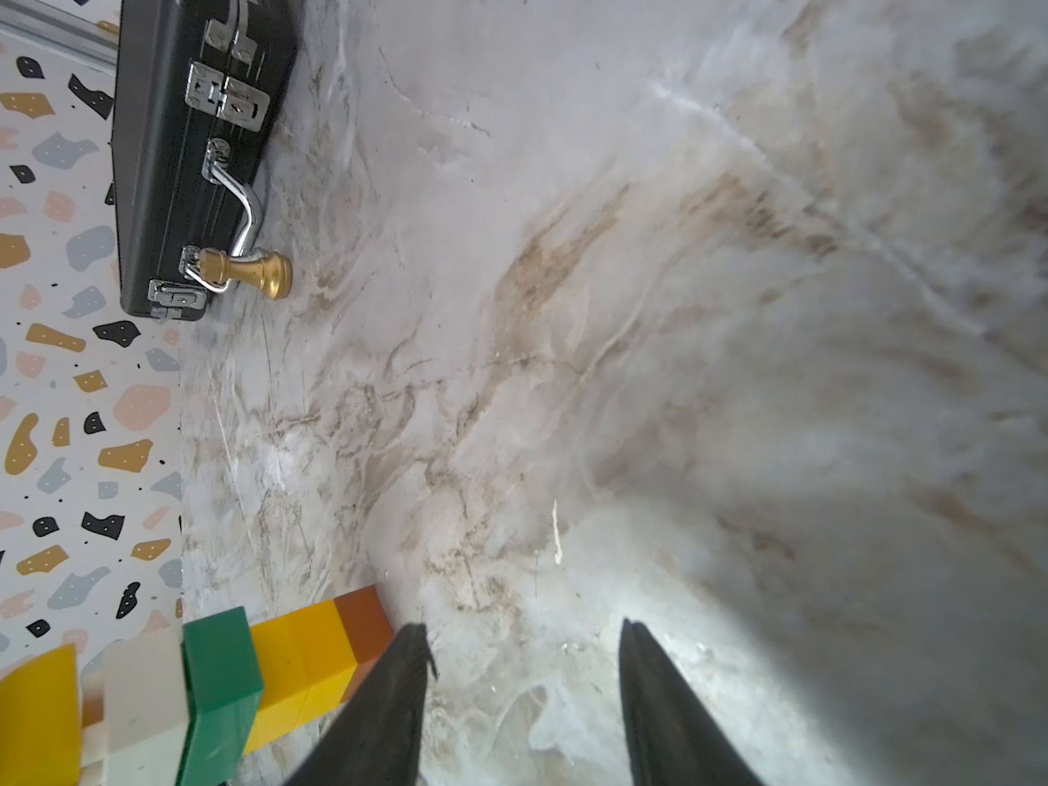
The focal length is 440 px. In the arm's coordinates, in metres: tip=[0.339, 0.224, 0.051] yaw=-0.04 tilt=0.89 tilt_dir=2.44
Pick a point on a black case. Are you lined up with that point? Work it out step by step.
Black case: pixel (175, 210)
Where the gripper would land if lowered straight down: (621, 596)
Gap right in the image ≈ -0.348 m
Gap up in the image ≈ 0.184 m
Image right, in the arm's axes = (cos(yaw), sin(yaw)) = (cos(-0.04), sin(-0.04)) = (0.999, -0.040)
Image up, in the arm's axes = (-sin(yaw), cos(yaw)) = (0.040, 0.999)
Move = gap right * image right + gap up * image up = -0.348 * (0.999, -0.040) + 0.184 * (0.040, 0.999) = (-0.340, 0.198) m
Target = tip + move = (0.339, 0.224) + (-0.340, 0.198) = (-0.001, 0.422) m
Length of the move = sqrt((-0.340)^2 + 0.198^2) = 0.393 m
Lined up (within 0.02 m)? 0.393 >= 0.02, so no
